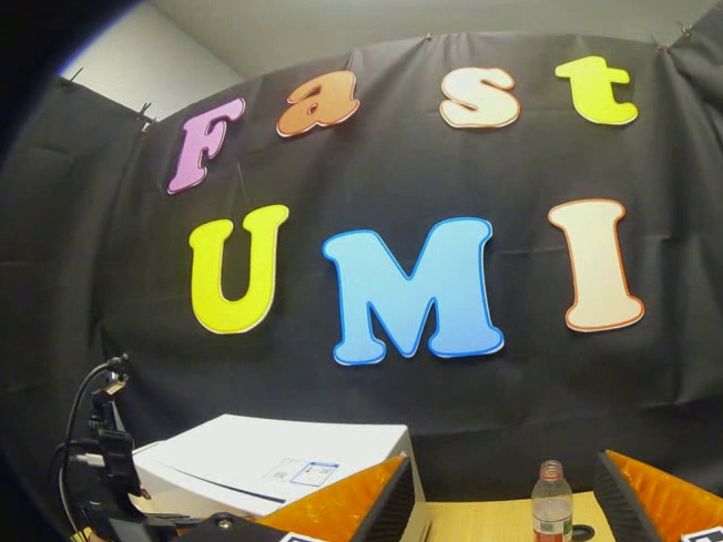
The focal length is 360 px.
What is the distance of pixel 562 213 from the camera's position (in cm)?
61.7

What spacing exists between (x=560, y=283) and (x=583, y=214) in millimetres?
173

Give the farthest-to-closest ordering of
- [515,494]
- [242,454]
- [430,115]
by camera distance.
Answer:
1. [430,115]
2. [515,494]
3. [242,454]

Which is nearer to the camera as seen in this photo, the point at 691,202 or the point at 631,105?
the point at 691,202

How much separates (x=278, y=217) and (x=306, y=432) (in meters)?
0.516

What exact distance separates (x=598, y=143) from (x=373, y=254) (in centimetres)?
56.8

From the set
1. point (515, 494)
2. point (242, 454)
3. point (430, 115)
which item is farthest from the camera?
point (430, 115)

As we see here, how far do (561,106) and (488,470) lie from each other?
0.943m

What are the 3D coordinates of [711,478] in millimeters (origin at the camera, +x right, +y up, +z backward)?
(677, -499, -330)

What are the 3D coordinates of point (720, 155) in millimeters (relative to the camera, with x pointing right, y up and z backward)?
(740, 349, -444)

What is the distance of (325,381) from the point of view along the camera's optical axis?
73.0 cm

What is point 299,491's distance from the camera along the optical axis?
1.127 ft

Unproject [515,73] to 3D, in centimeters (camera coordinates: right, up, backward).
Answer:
(31.6, 58.2, -70.6)

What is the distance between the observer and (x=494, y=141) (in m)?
0.689

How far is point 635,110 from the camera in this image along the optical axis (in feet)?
1.911

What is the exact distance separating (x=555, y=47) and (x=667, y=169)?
0.509 m

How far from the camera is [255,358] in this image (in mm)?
787

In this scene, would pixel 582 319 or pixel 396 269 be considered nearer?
pixel 582 319

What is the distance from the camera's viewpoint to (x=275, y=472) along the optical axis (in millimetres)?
401

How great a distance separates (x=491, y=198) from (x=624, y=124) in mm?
402

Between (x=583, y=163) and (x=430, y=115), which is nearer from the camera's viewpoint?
(x=583, y=163)

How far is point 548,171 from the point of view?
0.641m

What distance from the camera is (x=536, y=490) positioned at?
13.80 inches
